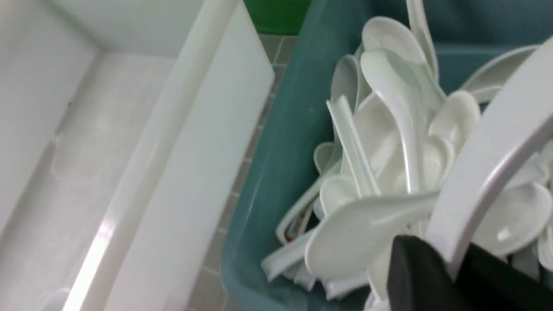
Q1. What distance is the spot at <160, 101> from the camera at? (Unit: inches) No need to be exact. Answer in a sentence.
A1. Relative to the camera, the spot at <160, 101> sits at a depth of 12 in.

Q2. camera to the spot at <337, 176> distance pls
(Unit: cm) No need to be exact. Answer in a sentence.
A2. In camera coordinates, the spot at <337, 176> has a depth of 30 cm.

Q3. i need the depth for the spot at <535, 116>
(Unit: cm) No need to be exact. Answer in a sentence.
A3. The camera is separated from the spot at <535, 116> by 7 cm.

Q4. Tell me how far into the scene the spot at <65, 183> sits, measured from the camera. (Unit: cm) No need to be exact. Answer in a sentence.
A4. The estimated depth of the spot at <65, 183> from the camera is 54 cm.

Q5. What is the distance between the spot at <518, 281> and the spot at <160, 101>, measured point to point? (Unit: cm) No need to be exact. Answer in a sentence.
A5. The spot at <160, 101> lies at a distance from the spot at <518, 281> of about 27 cm.

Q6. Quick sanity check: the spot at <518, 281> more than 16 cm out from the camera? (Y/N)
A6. N

